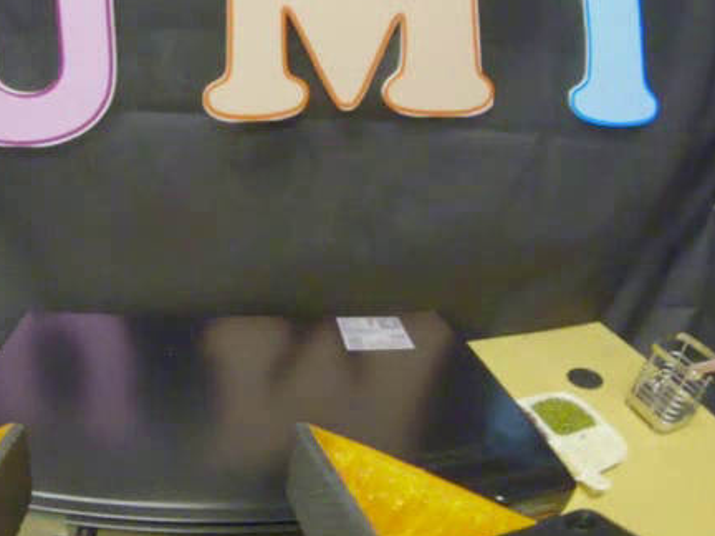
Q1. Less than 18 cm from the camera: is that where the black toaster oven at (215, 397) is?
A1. No

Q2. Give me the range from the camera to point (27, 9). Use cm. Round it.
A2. Approx. 46 cm

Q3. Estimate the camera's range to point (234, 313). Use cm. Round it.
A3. Approx. 67 cm

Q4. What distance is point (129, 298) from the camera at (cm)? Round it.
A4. Approx. 64 cm

